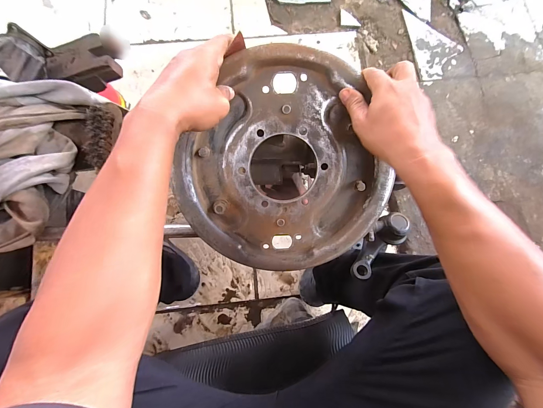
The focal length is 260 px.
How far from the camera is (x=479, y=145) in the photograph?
0.759m

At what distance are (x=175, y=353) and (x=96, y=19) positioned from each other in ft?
3.117

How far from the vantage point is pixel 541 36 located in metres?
0.804

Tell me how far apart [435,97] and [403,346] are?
0.763 meters

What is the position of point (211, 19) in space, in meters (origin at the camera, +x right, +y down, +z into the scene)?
(-0.188, -0.585, 0.823)

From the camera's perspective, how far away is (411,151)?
25.0cm

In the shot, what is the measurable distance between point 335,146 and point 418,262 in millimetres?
198

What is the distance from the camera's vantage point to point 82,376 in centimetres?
18.8

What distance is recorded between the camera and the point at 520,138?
2.466ft

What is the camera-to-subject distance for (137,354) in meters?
0.221

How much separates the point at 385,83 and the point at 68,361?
358mm

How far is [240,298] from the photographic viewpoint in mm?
710

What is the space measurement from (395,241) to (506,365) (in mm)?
199

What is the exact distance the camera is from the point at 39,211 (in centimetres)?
35.4

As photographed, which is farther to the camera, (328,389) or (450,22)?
(450,22)

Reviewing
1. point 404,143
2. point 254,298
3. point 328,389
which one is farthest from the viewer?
point 254,298

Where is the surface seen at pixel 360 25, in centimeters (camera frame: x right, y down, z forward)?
(29.1, -57.7, 82.5)

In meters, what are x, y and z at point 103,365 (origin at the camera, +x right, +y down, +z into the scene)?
(-0.122, 0.117, 0.200)

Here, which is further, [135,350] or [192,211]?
[192,211]

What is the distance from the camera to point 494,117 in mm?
766

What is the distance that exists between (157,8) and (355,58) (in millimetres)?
641

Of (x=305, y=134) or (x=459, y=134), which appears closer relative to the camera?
(x=305, y=134)

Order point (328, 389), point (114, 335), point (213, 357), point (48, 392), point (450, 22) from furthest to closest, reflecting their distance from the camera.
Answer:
1. point (450, 22)
2. point (213, 357)
3. point (328, 389)
4. point (114, 335)
5. point (48, 392)
